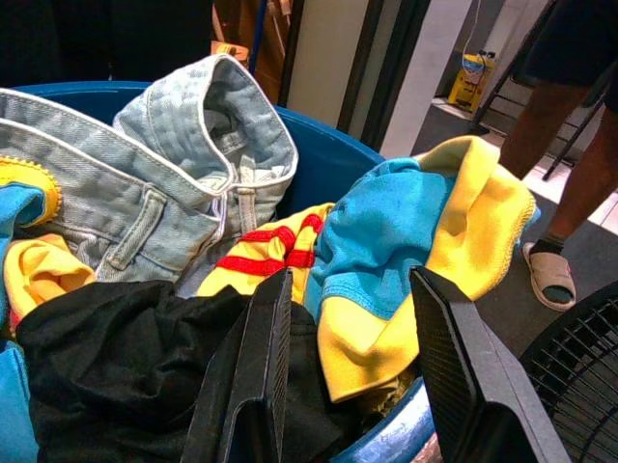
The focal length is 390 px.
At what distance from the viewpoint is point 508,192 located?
188 millimetres

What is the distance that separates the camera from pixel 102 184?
0.226m

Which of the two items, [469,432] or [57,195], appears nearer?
[469,432]

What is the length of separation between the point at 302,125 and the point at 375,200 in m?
0.118

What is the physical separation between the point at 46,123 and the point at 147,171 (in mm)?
62

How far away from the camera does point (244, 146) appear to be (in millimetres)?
318

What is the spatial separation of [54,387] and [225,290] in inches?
2.65

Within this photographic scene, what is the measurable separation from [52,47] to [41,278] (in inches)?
7.75

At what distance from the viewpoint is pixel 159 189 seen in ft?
0.787

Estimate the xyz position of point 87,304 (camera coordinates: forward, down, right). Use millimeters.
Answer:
(154, 30, -86)

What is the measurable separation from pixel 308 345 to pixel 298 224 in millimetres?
106

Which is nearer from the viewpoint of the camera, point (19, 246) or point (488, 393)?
point (488, 393)

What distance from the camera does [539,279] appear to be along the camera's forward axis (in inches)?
42.05

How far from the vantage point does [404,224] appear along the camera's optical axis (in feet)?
0.696

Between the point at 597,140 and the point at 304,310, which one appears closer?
the point at 304,310

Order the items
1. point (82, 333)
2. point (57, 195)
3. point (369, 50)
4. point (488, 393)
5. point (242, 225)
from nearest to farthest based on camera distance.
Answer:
1. point (488, 393)
2. point (82, 333)
3. point (57, 195)
4. point (242, 225)
5. point (369, 50)

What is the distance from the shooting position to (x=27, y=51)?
0.277 m

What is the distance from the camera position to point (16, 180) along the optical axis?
20.1 cm

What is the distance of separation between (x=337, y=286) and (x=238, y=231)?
11.2cm

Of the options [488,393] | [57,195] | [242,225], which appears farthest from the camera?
[242,225]

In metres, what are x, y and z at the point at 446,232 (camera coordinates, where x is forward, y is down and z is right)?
(0.193, 0.003, 0.069)

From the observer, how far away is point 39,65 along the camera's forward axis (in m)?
0.286

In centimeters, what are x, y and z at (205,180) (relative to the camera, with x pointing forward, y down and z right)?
(24.9, -3.0, -6.4)
